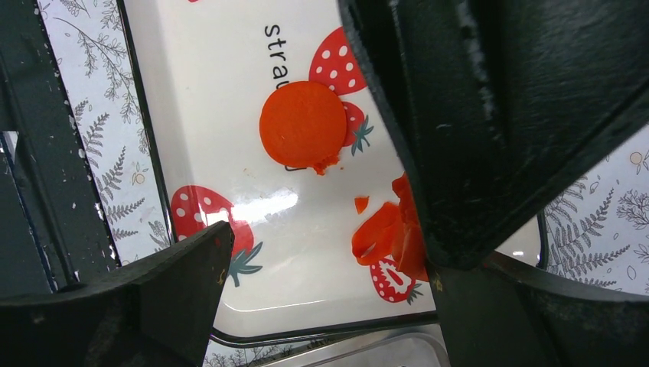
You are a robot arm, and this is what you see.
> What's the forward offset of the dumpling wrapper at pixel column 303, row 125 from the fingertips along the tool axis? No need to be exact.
11 cm
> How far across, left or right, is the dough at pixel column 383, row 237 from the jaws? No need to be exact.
right: 4 cm
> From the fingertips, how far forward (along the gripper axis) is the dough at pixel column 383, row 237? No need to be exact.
5 cm
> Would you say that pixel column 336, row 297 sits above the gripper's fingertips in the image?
no
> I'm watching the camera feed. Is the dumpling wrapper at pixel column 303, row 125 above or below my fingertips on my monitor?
above
